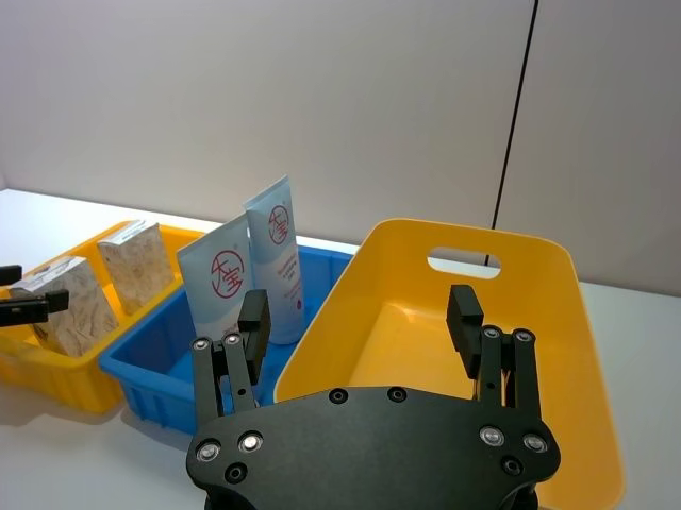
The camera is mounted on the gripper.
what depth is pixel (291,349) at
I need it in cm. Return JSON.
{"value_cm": 46.1}
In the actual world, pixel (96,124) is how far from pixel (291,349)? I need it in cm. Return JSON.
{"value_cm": 54.7}
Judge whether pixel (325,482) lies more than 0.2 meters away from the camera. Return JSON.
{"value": false}
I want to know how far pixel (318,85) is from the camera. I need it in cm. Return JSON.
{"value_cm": 54.0}
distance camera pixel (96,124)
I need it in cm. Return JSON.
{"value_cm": 70.7}
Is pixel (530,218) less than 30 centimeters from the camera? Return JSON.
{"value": false}
